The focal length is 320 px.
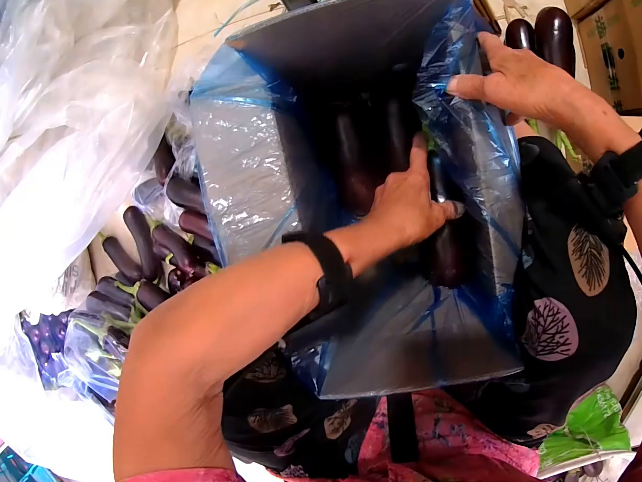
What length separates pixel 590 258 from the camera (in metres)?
0.185

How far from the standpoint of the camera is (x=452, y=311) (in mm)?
330

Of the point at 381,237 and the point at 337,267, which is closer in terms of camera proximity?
the point at 337,267

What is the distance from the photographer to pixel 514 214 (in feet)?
0.943

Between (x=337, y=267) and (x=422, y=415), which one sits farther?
(x=422, y=415)

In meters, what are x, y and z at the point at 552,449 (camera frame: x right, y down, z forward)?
(0.471, 0.458, 0.449)

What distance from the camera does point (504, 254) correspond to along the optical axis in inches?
10.95

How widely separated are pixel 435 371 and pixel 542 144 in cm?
29.1

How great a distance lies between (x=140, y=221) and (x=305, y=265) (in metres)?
0.658

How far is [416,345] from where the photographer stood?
0.287 m

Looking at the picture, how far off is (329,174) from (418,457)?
36.0 centimetres

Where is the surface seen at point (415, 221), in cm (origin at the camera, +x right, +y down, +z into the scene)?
(8.8, -1.9, 29.2)

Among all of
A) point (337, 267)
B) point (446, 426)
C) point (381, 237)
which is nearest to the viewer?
point (337, 267)

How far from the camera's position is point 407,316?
0.350 m

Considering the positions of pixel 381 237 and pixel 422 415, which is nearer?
pixel 381 237

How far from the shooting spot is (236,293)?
0.202 metres

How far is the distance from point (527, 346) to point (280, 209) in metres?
0.252

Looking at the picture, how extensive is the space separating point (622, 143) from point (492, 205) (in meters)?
0.142

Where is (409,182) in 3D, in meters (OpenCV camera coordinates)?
(0.089, -0.061, 0.318)

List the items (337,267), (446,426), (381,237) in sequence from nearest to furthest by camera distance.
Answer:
1. (337,267)
2. (381,237)
3. (446,426)

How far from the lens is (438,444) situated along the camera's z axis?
29.1cm

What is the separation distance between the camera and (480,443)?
281mm

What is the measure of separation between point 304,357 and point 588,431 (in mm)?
768
